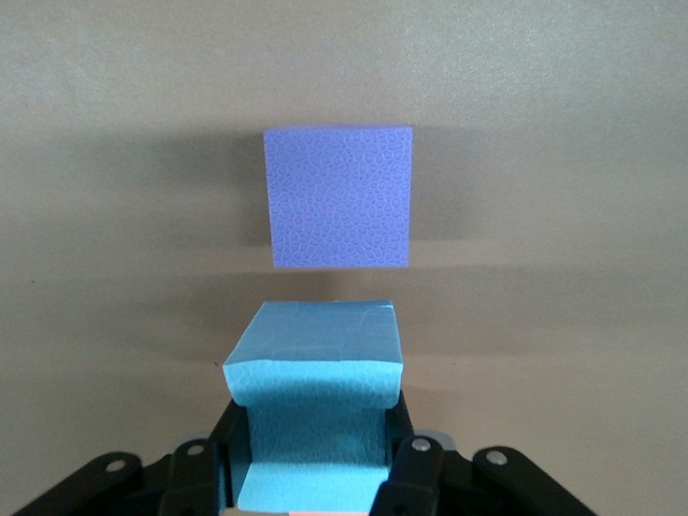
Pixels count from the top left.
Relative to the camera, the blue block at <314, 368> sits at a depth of 137 millimetres.
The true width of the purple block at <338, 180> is 59 millimetres.
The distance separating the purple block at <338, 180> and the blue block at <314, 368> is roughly 77 millimetres.
